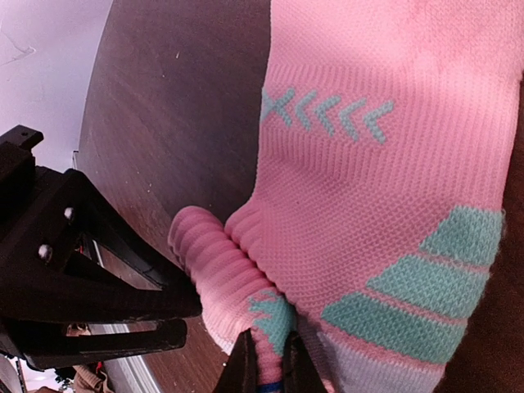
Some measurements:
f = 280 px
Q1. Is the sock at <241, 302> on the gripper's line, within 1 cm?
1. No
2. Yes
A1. 1

